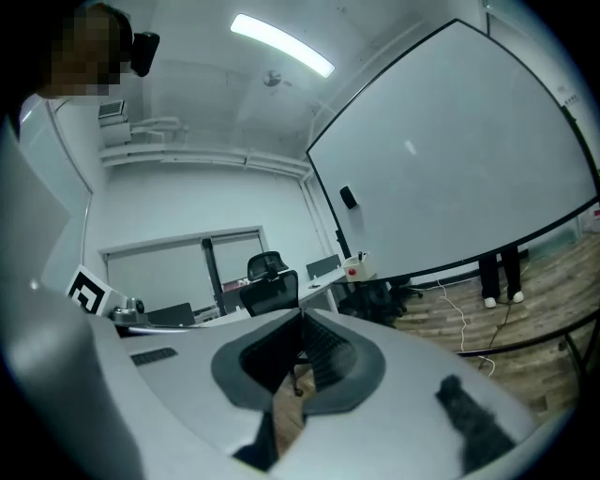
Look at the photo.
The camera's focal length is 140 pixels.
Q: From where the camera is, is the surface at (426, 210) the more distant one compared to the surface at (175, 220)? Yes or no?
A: No
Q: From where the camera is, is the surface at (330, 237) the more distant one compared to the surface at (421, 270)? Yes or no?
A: Yes
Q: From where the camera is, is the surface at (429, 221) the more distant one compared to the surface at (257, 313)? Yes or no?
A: No
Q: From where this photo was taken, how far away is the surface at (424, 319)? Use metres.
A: 1.195 m
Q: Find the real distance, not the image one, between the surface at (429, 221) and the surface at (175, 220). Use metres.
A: 2.324 m
